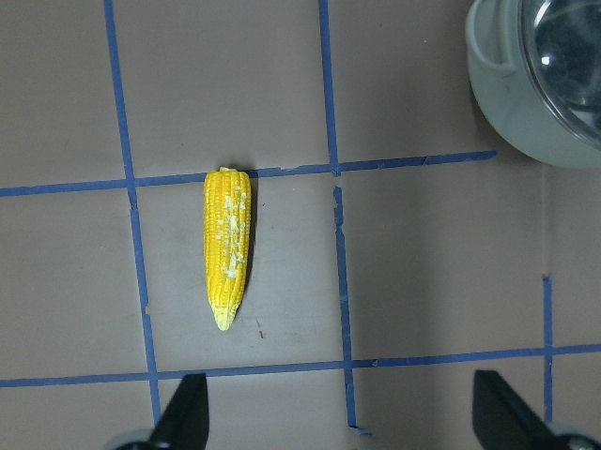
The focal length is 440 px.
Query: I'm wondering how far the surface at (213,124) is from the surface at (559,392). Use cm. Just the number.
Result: 52.2
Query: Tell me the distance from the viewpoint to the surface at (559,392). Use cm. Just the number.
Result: 52.7
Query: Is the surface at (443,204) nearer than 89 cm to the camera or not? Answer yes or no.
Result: Yes.
